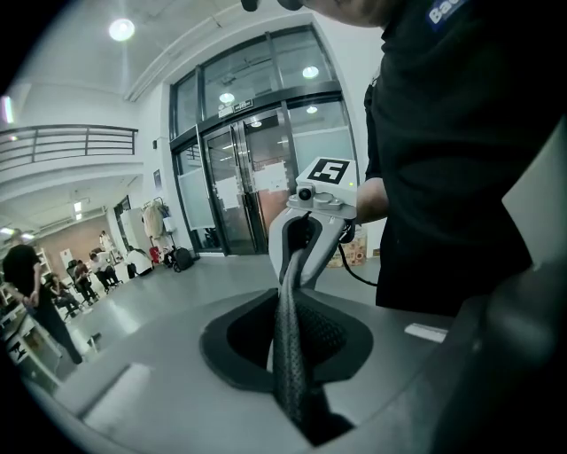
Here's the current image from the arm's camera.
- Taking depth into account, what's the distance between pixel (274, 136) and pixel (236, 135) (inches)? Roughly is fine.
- 24in.
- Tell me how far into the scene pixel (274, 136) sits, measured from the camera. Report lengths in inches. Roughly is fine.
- 67in.
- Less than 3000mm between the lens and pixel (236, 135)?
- Yes.
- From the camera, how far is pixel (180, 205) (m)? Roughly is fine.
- 2.30m.
